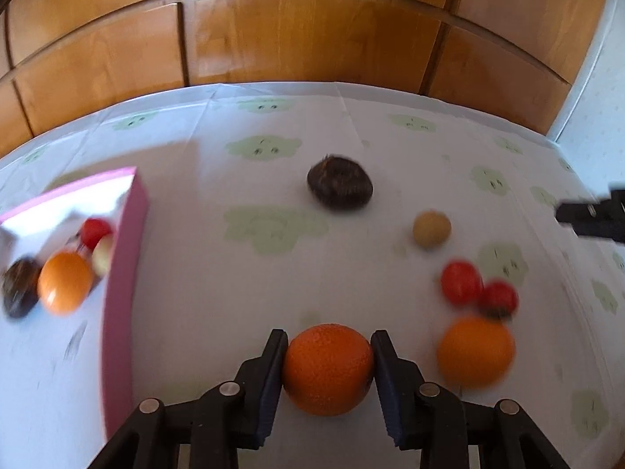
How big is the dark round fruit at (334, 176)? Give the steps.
Actual size ~ 4.3 cm
Endpoints: (321, 159), (358, 208)
Size in the image = sqrt((358 - 321)**2 + (208 - 159)**2) = 61 px
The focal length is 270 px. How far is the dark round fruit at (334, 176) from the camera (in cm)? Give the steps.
Distance = focal length * actual size / size in the image = 270 * 4.3 / 61 = 19.0 cm
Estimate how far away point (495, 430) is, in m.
0.056
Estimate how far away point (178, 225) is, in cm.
16.2
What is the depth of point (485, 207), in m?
0.223
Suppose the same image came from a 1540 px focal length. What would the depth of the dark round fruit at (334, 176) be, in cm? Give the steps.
Distance = focal length * actual size / size in the image = 1540 * 4.3 / 61 = 108.6 cm
